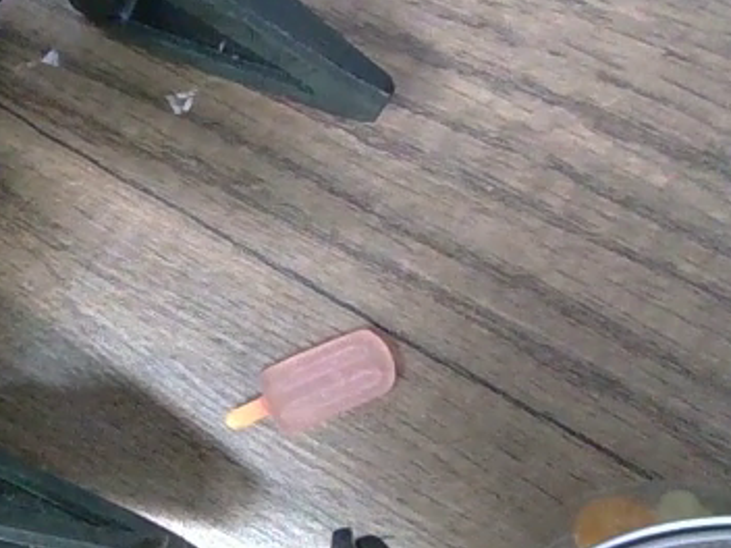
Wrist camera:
The actual distance between the spot at (615, 486) and the spot at (1, 165) is close to 0.149 m.
The z-distance from the camera to the spot at (501, 73) is 0.177 m.
Taking depth into account, the spot at (391, 283) and the spot at (401, 28) are 0.055 m apart.
From the look of it, the spot at (615, 486) is 0.167 m from the camera.
Between the spot at (136, 23) and the spot at (501, 73), the distance is 0.077 m.
